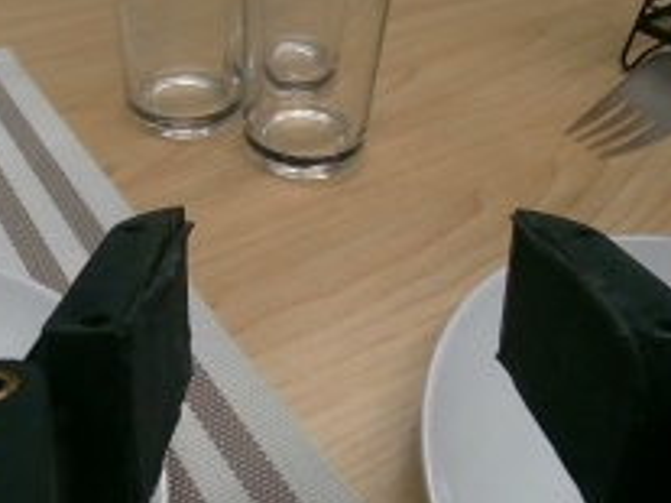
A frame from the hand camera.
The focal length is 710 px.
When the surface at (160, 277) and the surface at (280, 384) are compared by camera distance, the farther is the surface at (280, 384).
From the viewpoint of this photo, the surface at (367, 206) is 307 millimetres away.
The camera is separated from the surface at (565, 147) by 358 millimetres.
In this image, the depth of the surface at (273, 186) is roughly 309 millimetres.
